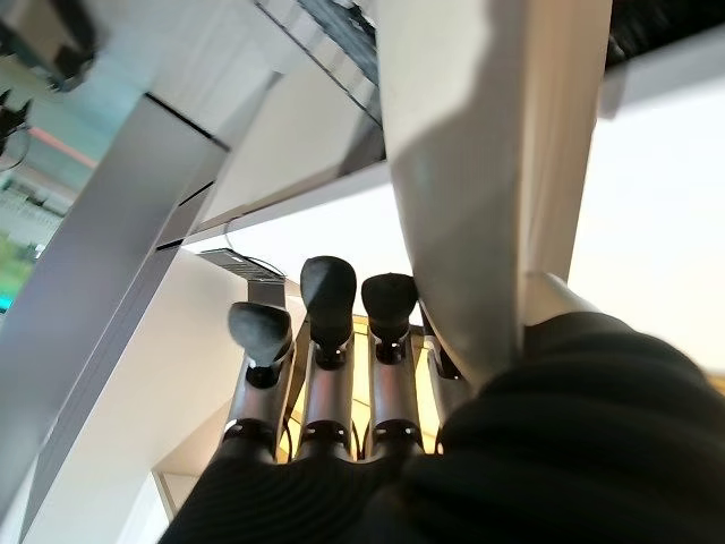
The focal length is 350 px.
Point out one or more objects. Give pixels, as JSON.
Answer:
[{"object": "plate", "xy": [486, 170]}]

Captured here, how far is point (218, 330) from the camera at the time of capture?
44.11 inches

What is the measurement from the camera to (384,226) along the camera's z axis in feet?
1.614

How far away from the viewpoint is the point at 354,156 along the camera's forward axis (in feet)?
1.689

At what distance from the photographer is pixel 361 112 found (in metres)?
0.545

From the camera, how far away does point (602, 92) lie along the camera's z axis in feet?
0.777

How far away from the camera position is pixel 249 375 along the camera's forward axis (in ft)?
0.331
